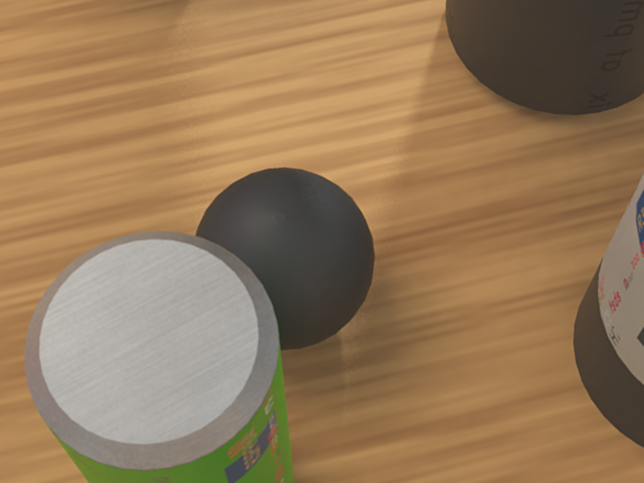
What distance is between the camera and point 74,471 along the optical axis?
0.365 m

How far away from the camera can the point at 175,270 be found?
0.812ft

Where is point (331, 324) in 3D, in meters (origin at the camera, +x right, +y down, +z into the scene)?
(0.003, 0.025, 0.351)

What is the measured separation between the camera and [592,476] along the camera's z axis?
0.363 metres

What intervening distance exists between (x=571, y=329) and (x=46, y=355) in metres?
0.201

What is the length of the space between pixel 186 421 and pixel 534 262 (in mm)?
192

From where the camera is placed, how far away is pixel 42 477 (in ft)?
1.195

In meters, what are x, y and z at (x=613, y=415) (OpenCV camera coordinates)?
(0.091, 0.054, 0.366)

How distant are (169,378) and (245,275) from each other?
0.092 ft

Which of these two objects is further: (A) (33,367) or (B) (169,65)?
(B) (169,65)

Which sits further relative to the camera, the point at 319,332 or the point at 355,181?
the point at 355,181

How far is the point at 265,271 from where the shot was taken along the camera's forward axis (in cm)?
33.7

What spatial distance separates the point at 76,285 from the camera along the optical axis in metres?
0.246

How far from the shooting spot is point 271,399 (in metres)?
0.248

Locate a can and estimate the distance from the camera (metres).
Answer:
(161, 365), 0.238 metres

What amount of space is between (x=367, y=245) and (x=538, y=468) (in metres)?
0.088

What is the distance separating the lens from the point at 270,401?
0.247m

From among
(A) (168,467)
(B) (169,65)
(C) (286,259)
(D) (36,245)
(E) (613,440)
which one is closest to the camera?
(A) (168,467)
